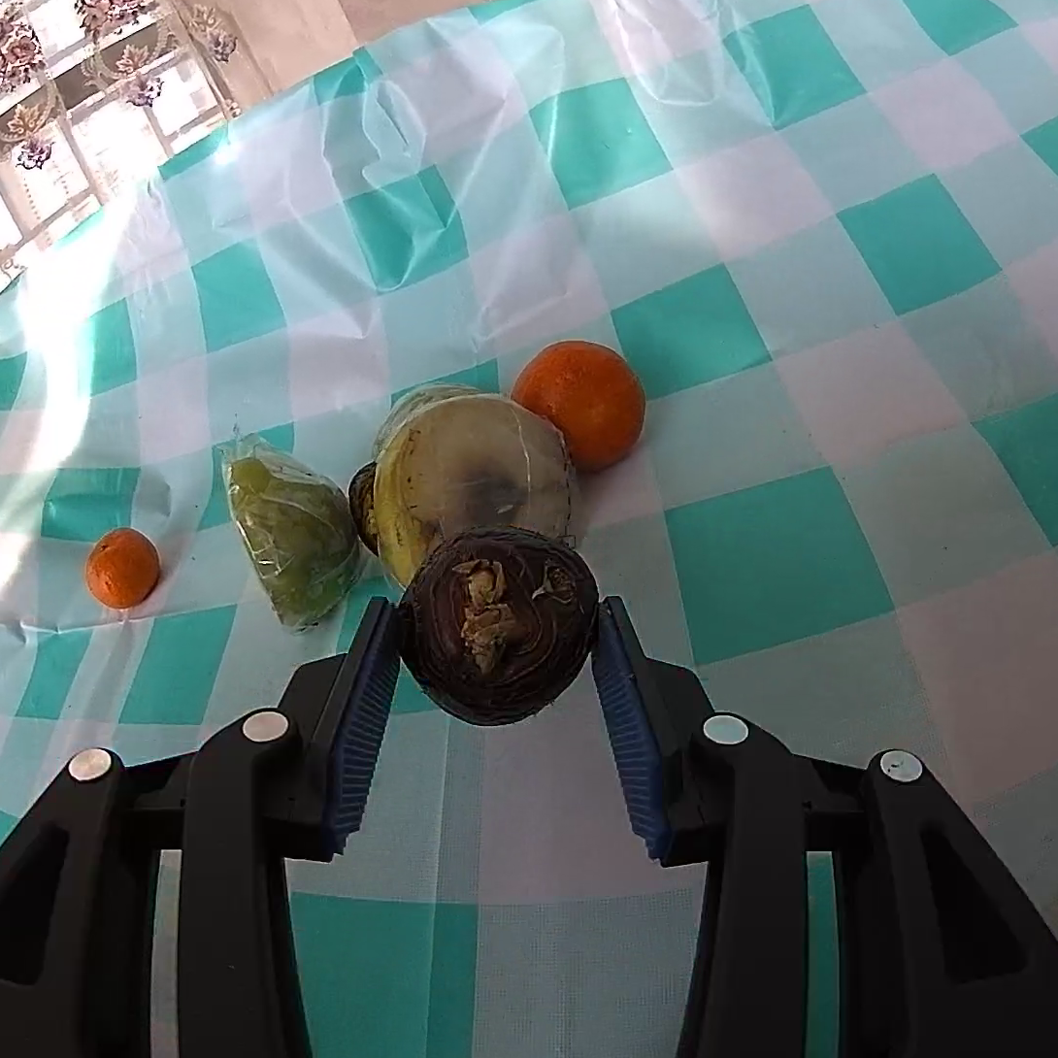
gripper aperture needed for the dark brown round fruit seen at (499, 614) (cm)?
approx. 3.7 centimetres
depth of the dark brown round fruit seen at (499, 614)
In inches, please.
approx. 4.2 inches
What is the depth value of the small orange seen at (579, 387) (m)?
approx. 0.187 metres
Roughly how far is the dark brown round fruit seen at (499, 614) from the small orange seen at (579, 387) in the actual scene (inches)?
approx. 3.9 inches
